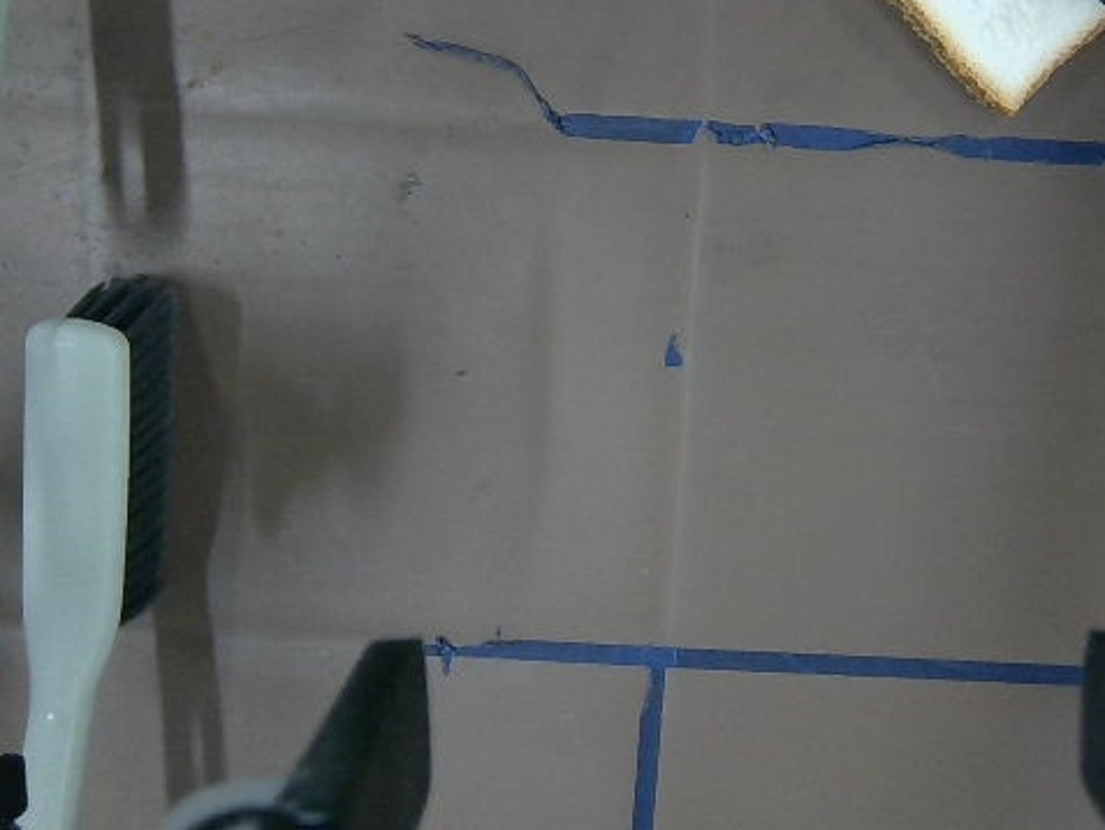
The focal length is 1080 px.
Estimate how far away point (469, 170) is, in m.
0.45
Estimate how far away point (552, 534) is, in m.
0.48
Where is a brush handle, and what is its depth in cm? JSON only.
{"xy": [77, 360], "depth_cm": 40.6}
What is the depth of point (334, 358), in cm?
46.8
